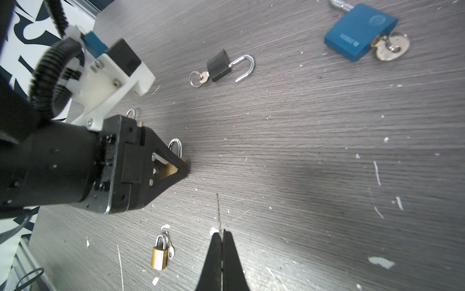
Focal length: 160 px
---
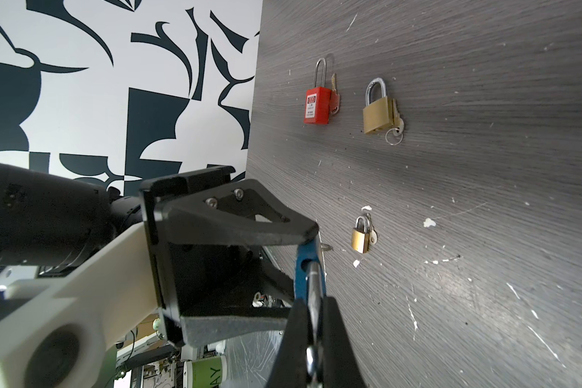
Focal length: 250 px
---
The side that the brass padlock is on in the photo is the right.
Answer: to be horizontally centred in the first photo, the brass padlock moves right.
